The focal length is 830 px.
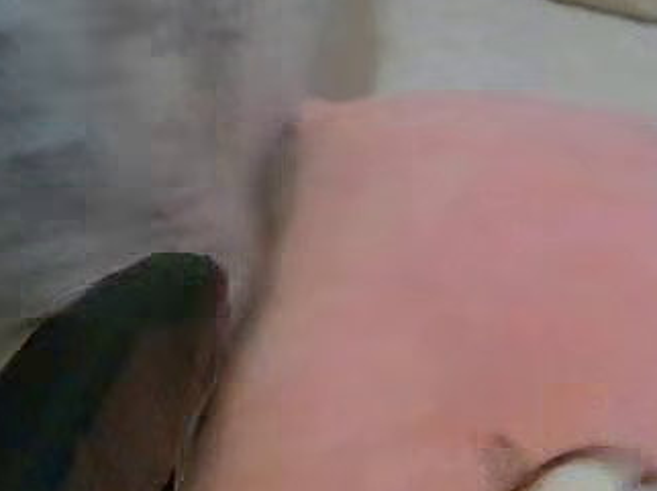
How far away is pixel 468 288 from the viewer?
23.0 centimetres

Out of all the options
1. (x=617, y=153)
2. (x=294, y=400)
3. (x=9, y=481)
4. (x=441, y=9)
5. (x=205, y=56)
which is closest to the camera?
(x=9, y=481)

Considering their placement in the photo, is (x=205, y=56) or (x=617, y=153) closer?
(x=205, y=56)

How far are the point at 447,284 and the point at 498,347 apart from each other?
1.21 inches

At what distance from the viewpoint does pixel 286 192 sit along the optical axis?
0.321 metres

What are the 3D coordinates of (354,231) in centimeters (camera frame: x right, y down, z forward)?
(0.9, -0.4, 26.7)

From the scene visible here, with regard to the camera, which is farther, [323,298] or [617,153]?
[617,153]

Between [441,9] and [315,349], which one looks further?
[441,9]

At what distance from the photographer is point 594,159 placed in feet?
1.014

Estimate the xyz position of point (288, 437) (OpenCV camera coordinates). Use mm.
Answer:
(-8, 42, 187)

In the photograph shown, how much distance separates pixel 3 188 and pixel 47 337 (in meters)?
0.055

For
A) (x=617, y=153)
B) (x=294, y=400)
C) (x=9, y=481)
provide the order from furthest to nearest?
(x=617, y=153)
(x=294, y=400)
(x=9, y=481)

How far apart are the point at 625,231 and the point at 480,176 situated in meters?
0.056

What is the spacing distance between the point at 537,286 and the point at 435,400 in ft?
0.180

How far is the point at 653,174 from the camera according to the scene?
0.308m

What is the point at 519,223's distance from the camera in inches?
10.17

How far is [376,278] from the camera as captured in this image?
239 mm

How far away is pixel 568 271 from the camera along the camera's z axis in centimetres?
23.4

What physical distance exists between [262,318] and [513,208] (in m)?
0.090

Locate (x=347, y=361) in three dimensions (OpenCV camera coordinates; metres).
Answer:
(0.005, 0.029, 0.207)

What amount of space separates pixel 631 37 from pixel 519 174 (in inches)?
27.42

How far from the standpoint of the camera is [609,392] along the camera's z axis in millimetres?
191

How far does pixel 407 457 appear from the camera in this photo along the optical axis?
17.6 cm
